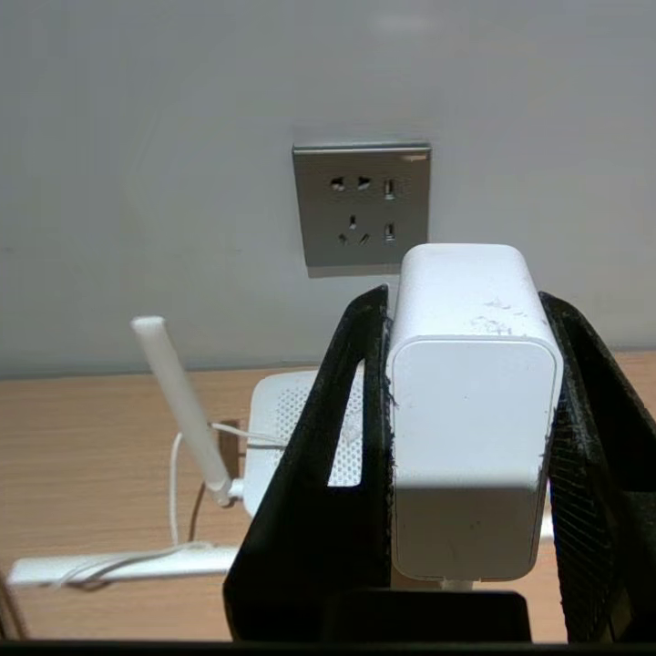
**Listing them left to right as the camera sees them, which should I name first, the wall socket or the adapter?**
the wall socket

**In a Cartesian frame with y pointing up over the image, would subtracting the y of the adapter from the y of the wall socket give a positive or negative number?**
positive

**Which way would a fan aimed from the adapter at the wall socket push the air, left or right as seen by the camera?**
left

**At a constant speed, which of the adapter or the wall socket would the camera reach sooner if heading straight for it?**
the adapter

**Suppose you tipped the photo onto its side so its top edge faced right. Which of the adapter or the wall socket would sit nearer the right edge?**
the wall socket

